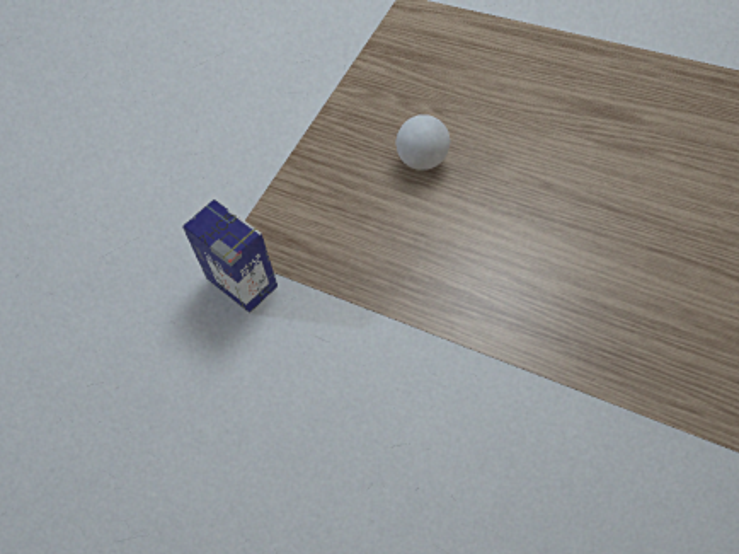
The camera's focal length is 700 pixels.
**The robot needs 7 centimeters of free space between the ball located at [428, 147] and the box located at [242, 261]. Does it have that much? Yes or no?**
yes

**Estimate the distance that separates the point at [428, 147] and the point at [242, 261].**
about 16 centimeters

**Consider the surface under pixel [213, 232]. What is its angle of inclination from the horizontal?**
about 0 degrees

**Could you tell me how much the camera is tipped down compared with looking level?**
about 57 degrees

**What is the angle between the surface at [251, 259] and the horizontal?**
about 90 degrees

